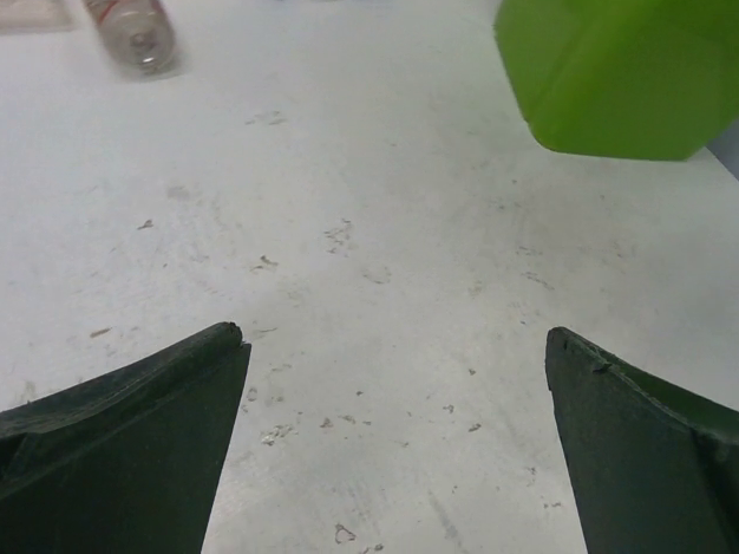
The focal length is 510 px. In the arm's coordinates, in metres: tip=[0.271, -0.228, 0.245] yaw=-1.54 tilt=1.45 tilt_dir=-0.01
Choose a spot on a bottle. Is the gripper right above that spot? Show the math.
Bottle: at (132, 28)
Spot straight below the gripper: (300, 478)
Error right in the picture ~ -0.188 m
Error up in the picture ~ 0.336 m
Picture right, in the arm's axes = (cos(yaw), sin(yaw)) = (cos(-1.54), sin(-1.54)) = (0.031, -1.000)
Picture up, in the arm's axes = (-sin(yaw), cos(yaw)) = (1.000, 0.031)
Move = error right * picture right + error up * picture up = -0.188 * (0.031, -1.000) + 0.336 * (1.000, 0.031) = (0.330, 0.198) m
Goal = tip + move = (0.271, -0.228) + (0.330, 0.198) = (0.601, -0.030) m
Length of the move = sqrt(0.330**2 + 0.198**2) = 0.385 m
Lined up (within 0.02 m)? 0.385 >= 0.02, so no
